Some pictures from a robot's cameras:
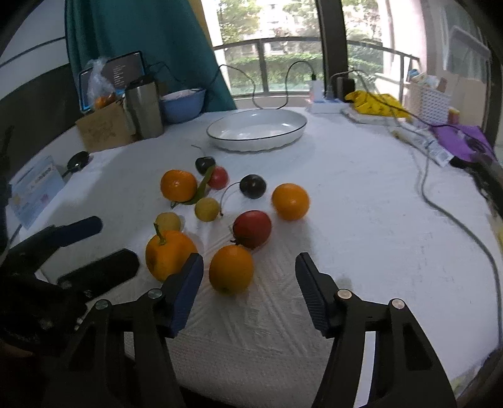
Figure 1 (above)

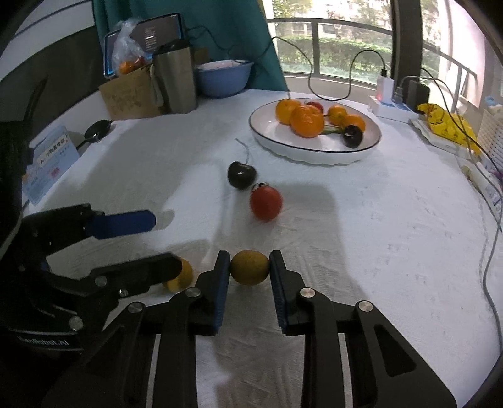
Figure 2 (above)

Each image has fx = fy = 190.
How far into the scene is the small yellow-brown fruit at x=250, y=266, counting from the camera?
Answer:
roughly 11.0 centimetres
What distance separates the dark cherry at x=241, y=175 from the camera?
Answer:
roughly 17.9 centimetres
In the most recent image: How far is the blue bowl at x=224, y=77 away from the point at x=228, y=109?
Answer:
roughly 9.7 centimetres
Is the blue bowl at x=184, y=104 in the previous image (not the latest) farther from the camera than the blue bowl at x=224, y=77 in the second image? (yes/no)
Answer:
yes
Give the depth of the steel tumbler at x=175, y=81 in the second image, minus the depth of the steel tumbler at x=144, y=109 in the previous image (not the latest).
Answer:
-6.9 centimetres
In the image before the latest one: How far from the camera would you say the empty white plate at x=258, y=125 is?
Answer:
roughly 36.9 centimetres
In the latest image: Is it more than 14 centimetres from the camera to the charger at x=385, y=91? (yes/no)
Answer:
yes
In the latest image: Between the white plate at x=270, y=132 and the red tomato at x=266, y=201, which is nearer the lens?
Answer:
the red tomato
